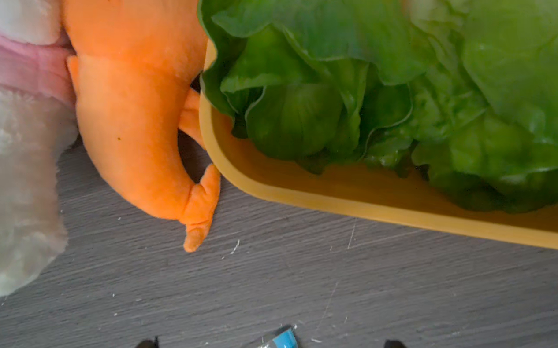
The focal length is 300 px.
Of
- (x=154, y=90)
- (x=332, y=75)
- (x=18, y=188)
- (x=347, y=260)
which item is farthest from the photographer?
(x=347, y=260)

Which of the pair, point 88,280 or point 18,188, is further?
point 88,280

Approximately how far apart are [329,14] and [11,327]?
32.7cm

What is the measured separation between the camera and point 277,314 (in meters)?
0.222

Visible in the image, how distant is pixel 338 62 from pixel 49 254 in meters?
0.179

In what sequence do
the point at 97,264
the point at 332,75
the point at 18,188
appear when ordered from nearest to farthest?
the point at 332,75 < the point at 18,188 < the point at 97,264

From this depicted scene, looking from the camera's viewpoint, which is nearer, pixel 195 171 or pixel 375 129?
pixel 375 129

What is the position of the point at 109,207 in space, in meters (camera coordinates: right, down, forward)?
(-0.144, 0.027, 0.251)

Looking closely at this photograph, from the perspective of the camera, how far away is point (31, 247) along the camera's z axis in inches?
5.98

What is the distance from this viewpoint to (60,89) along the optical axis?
21.0 centimetres

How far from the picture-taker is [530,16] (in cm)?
14.4

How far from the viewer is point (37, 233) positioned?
0.509 feet

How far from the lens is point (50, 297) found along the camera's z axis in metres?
0.243

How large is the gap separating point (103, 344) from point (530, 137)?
0.307 metres

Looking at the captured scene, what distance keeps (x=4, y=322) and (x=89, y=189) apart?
0.409 ft

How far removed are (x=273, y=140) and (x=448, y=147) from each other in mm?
100

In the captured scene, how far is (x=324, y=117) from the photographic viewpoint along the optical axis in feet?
0.585

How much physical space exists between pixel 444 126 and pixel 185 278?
8.10 inches

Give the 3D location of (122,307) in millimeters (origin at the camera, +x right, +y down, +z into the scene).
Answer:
(-127, 101, 235)

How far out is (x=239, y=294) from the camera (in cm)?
22.8

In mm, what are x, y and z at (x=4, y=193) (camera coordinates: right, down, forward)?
(-140, 9, 150)

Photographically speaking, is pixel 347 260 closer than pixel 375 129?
No

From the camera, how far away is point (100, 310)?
23.7 cm
